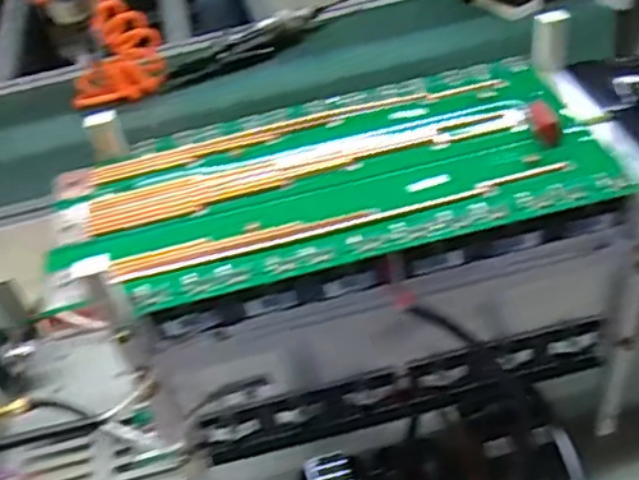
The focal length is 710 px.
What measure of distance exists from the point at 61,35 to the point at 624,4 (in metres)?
0.953

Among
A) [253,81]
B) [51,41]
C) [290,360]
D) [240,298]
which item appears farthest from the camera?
[51,41]

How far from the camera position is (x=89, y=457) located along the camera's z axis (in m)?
0.543

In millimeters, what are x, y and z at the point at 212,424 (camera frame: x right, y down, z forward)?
(-61, 105, 404)

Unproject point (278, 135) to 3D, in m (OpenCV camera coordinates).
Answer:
(-0.024, -0.060, 0.412)

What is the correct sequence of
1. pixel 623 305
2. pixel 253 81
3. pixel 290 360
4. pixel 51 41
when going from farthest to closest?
pixel 51 41
pixel 253 81
pixel 290 360
pixel 623 305

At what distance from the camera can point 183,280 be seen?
1.095 ft

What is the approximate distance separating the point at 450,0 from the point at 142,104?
1.522 feet

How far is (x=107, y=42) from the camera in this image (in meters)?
0.956

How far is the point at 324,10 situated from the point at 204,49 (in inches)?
7.63

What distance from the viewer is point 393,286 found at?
0.350 metres

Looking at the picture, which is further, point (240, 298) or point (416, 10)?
point (416, 10)

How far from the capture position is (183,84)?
0.983m

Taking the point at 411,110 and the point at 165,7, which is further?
the point at 165,7

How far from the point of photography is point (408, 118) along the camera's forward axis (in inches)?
15.98

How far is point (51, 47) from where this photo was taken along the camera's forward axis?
1198mm

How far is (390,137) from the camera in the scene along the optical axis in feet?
1.288

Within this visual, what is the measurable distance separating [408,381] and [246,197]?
0.483 feet

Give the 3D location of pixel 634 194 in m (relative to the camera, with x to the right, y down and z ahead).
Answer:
(0.155, -0.022, 0.348)

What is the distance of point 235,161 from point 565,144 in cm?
17.8

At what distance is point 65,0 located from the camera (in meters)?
0.672

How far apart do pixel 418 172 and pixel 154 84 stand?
0.671 meters

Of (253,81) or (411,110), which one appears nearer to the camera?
(411,110)
